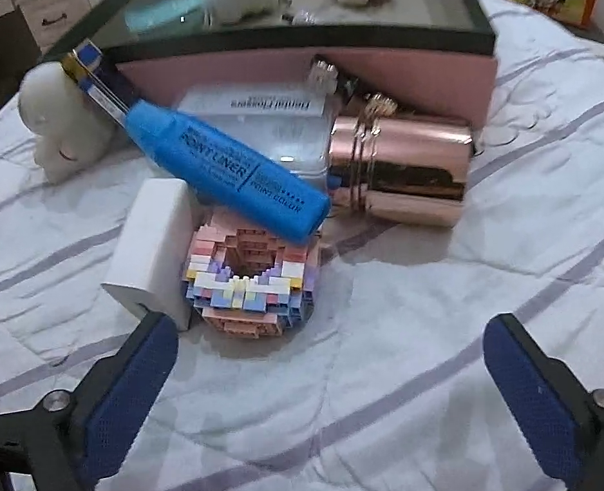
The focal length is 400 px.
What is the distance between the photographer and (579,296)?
0.447 ft

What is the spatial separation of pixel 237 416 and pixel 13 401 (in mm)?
111

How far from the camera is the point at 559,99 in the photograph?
0.670 ft

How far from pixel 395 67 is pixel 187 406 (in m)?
0.175

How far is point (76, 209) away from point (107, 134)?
0.053m

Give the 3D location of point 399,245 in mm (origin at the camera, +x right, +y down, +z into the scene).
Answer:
(41, 0, 163)

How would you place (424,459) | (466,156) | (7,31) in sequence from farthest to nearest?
1. (7,31)
2. (466,156)
3. (424,459)

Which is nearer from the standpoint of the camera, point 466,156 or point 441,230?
point 466,156

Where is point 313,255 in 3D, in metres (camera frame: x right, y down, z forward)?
(0.004, 0.004, 0.146)

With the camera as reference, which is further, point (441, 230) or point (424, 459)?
point (441, 230)

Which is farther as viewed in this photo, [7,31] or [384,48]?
[7,31]

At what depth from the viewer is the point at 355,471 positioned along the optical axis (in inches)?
4.56

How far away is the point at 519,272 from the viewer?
0.485ft

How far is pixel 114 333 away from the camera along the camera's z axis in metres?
0.154

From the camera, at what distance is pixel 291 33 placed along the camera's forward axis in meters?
0.171

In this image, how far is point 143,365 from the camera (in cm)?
9.0

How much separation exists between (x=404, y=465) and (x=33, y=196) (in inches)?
9.63

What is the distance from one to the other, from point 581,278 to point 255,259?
5.45 inches

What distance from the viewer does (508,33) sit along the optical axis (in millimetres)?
250

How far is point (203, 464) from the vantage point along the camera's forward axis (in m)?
0.122

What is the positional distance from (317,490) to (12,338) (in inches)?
6.14

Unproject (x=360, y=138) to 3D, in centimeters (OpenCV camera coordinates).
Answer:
(2.2, -4.1, 14.8)

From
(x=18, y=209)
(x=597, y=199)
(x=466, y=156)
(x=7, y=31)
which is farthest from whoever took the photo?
(x=7, y=31)
